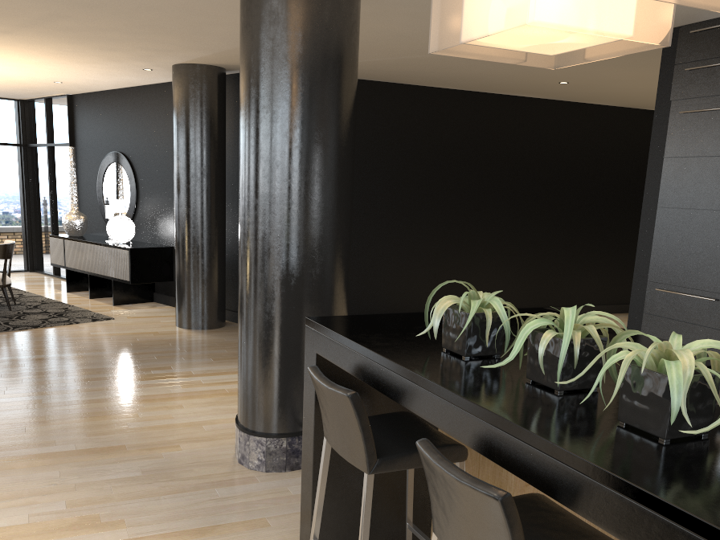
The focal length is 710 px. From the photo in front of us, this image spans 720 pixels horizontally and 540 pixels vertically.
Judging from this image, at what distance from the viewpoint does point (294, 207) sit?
3.75m

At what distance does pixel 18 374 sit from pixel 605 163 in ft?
24.6

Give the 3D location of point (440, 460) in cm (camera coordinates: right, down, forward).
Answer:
(19, 46, 167)

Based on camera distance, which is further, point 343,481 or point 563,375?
point 343,481

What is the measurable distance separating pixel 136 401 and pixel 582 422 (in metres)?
4.08

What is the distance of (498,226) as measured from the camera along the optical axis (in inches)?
354

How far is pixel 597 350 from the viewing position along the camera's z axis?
6.25 feet

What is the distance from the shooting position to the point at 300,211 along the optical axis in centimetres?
377

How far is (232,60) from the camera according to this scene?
712 centimetres

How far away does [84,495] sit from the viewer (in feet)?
11.4

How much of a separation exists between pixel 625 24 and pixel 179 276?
616 cm

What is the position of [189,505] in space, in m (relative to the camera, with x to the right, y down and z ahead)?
(-0.85, 1.17, 3.43)

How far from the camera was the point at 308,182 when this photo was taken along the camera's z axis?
377 cm

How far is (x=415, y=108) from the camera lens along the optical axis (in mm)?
8303

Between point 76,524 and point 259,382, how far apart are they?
116 centimetres

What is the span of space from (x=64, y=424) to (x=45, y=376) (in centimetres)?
126

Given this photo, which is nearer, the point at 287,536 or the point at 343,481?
the point at 343,481

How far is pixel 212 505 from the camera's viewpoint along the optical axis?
3.44 meters

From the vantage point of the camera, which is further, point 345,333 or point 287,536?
point 287,536

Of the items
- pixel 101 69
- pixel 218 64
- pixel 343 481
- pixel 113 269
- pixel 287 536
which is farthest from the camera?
pixel 113 269

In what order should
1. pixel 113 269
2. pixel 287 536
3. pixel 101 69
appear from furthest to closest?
pixel 113 269
pixel 101 69
pixel 287 536

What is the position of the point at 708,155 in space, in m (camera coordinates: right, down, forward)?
(2.28, -0.74, 4.81)

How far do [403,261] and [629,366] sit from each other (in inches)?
271
